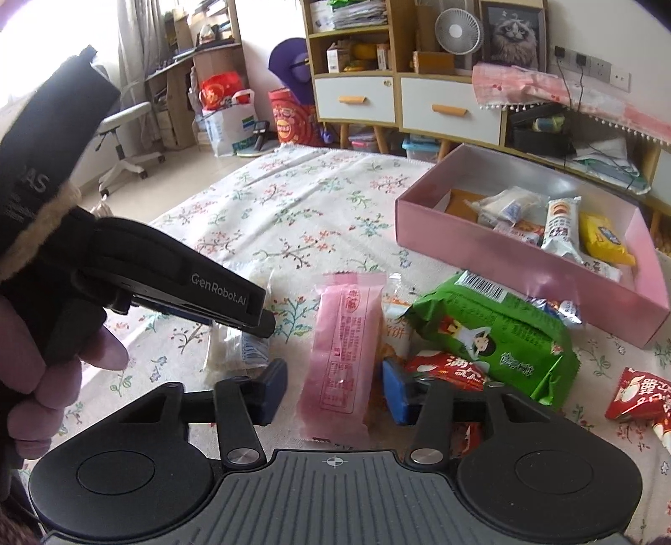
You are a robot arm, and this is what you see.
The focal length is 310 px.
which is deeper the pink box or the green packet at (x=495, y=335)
the pink box

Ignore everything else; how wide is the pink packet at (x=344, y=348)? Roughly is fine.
1 inch

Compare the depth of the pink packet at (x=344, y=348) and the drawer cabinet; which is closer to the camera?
the pink packet

